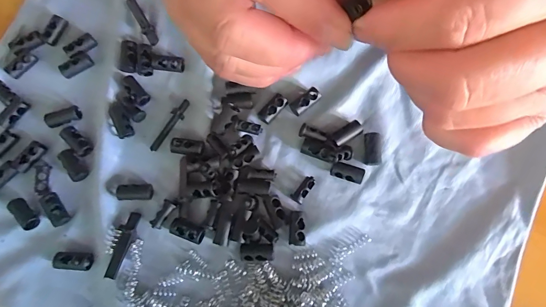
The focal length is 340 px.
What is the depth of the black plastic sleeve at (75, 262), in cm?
18.5
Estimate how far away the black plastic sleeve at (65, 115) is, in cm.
19.9
